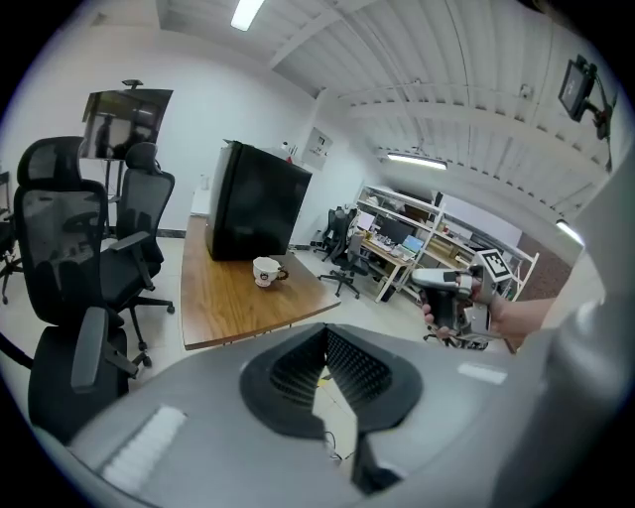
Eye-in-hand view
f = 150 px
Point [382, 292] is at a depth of 212.3 centimeters.
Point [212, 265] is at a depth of 53.6 centimeters.
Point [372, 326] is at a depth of 164.3 centimeters.
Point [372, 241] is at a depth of 257.6 centimeters.
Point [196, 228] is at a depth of 73.2 centimeters.
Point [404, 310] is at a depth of 224.8 centimeters.
